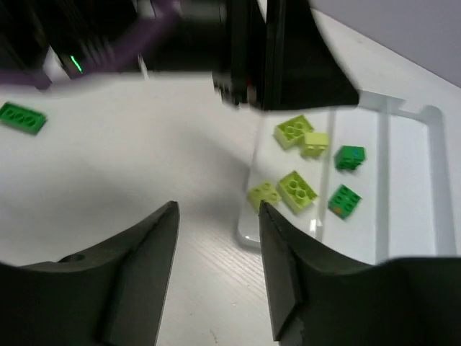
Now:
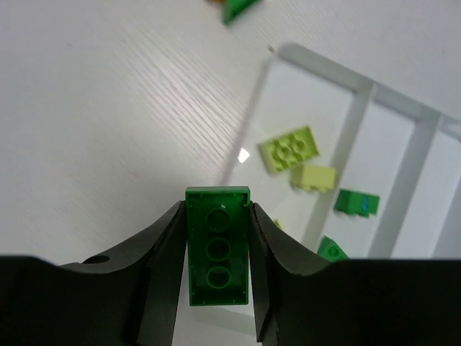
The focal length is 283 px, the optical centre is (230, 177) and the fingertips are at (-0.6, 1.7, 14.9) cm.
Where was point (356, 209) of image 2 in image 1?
[349, 156]
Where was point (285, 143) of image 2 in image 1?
[289, 126]
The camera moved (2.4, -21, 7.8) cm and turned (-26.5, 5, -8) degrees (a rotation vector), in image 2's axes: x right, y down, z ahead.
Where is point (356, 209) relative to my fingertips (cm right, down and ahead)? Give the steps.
Same point in image 1: (349, 156)
Lens distortion: small
Corrected for the turn = (349, 156) rotated by (26.5, -5, 8) degrees = (347, 31)
Shift in y = 31 - 209 = -178 px
Pixels from centre = 31 - 177 = -146 px
Depth = (focal length × move down - pixels from centre × move ahead) / shift = (283 × (-21) - (-146) × 7.8) / (-178) = (-5943 - (-1138.8)) / (-178) = -4804.2 / (-178) = 27.0 cm
Right of the camera = (x - centre x) × depth / focal length = (356 - 230) × 27.0 / 283 = 12.0 cm
Down from the camera = (y - centre y) × depth / focal length = (209 - 177) × 27.0 / 283 = 3.1 cm
From the fingertips = (right, down, depth) - fingertips = (12.0, 3.1, 27.0) - (-0.6, 1.7, 14.9) = (12.6, 1.4, 12.1) cm
Would closing now pinch that exact spot? no
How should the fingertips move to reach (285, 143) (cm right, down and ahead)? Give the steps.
Same point in image 1: (289, 126)
Lens distortion: small
Corrected for the turn = (289, 126) rotated by (26.5, -5, 8) degrees = (291, -21)
Shift in y = -21 - 143 = -164 px
Pixels from centre = -21 - 177 = -198 px
Depth = (focal length × move down - pixels from centre × move ahead) / shift = (283 × (-21) - (-198) × 7.8) / (-164) = (-5943 - (-1544.4)) / (-164) = -4398.6 / (-164) = 26.8 cm
Right of the camera = (x - centre x) × depth / focal length = (285 - 230) × 26.8 / 283 = 5.2 cm
Down from the camera = (y - centre y) × depth / focal length = (143 - 177) × 26.8 / 283 = -3.2 cm
From the fingertips = (right, down, depth) - fingertips = (5.2, -3.2, 26.8) - (-0.6, 1.7, 14.9) = (5.8, -4.9, 11.9) cm
Would closing now pinch that exact spot? no
